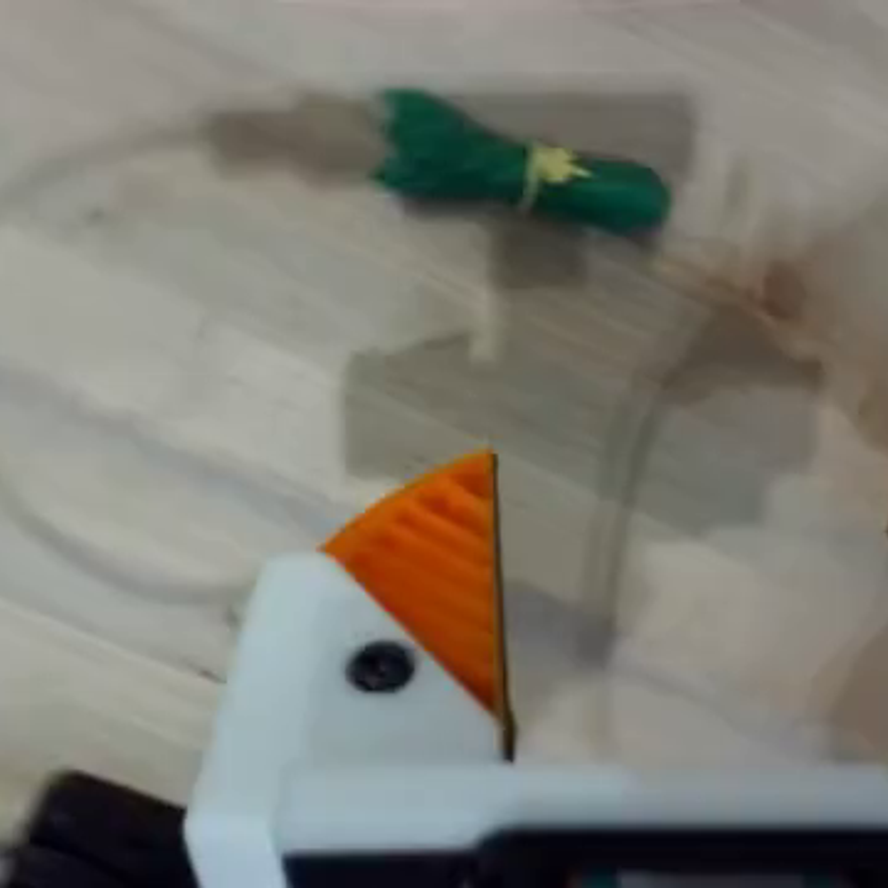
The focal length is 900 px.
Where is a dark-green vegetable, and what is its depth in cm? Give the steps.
Pixel: (516, 173)
Endpoints: (383, 135), (659, 226)
Span in pixels = sqrt((659 - 383)^2 + (226 - 135)^2) = 291 px
True span ≈ 9.9 cm
Distance from the camera = focal length * true span / span in pixels = 900 * 9.9 / 291 = 30.6 cm
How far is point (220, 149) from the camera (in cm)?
31.7
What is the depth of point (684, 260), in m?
0.340
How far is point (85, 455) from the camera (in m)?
0.338
